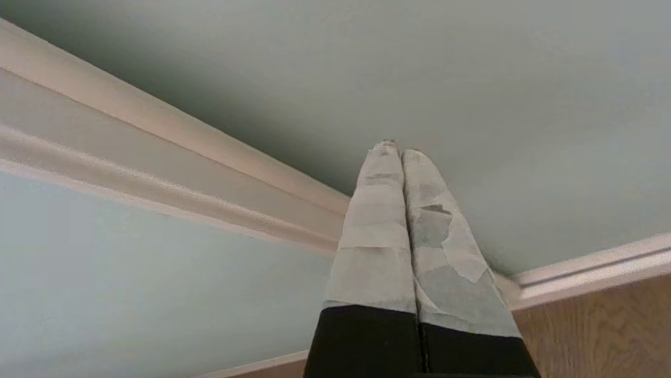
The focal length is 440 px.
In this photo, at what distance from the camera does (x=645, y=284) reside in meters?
0.726

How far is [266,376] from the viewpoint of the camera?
3.379 feet

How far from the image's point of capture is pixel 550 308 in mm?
787

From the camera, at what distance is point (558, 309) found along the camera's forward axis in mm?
781

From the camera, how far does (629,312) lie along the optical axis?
729mm

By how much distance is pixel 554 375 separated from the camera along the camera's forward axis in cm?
75.3

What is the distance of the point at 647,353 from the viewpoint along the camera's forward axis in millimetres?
703

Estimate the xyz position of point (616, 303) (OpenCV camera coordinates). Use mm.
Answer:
(495, 202, 741)

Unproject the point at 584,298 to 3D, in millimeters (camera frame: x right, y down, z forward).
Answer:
(449, 198, 764)

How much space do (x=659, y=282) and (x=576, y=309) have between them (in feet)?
0.469

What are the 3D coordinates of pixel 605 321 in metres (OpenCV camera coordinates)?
(0.476, 0.234, 0.743)

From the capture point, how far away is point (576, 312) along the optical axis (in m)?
0.767

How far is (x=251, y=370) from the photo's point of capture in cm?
102.8
